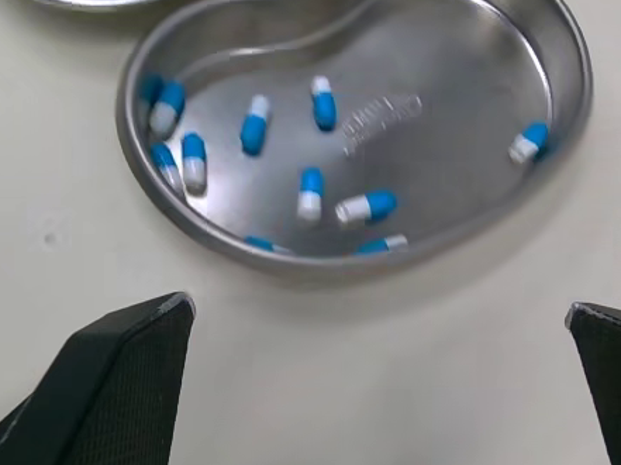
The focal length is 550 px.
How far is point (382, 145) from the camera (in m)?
0.208
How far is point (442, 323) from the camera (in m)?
0.186
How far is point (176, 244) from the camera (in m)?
0.181
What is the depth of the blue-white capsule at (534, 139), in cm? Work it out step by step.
Physical size ~ 1.9 cm
Edges: (513, 161), (547, 127)
Size in the image = sqrt((547 - 513)**2 + (161 - 127)**2) = 48 px
Distance from the camera = focal length * physical size / size in the image = 550 * 1.9 / 48 = 21.8 cm
